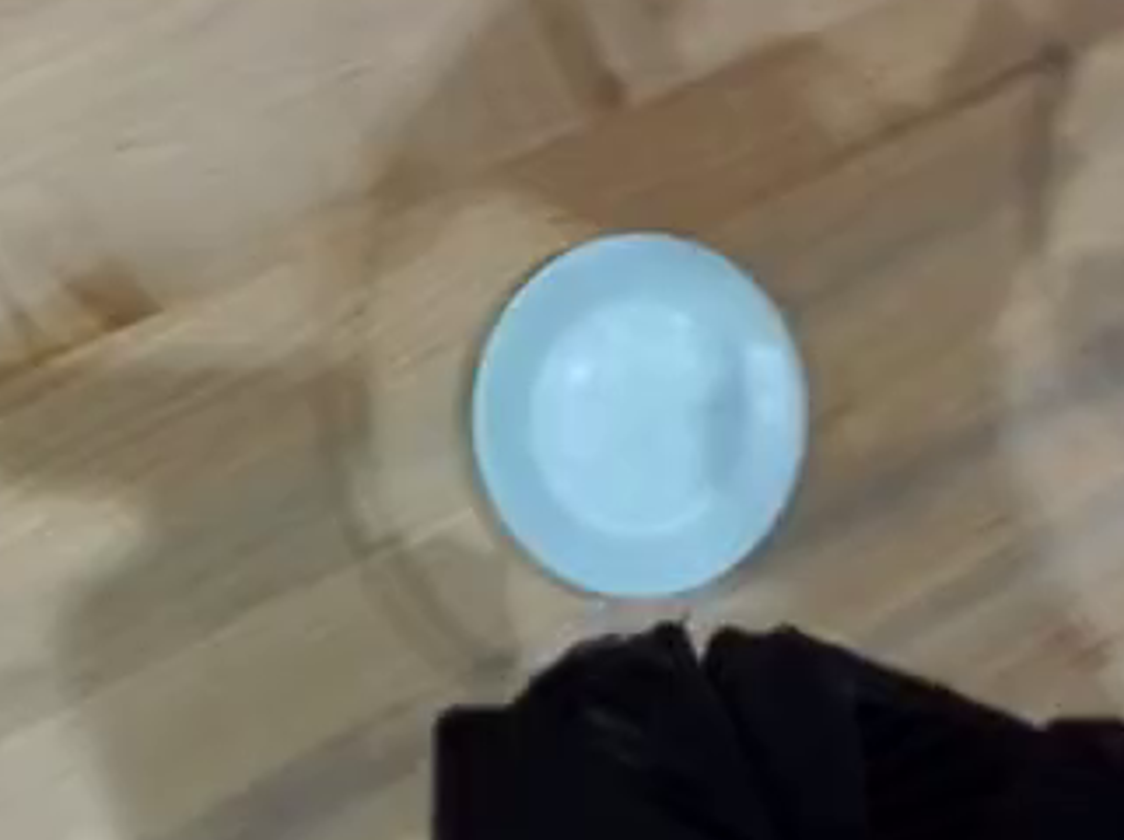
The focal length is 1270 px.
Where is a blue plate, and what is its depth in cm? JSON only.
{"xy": [642, 414], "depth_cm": 41.1}
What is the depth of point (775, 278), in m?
0.427
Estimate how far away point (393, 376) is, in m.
0.393
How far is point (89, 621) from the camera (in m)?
0.371
